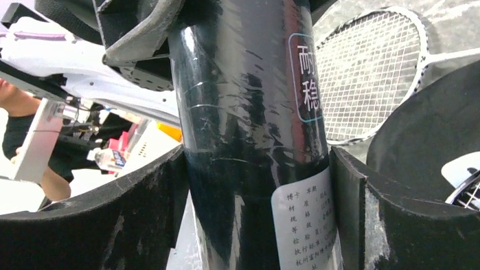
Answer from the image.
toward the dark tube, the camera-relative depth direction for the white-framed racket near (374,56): closer
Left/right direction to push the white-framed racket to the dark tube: left.
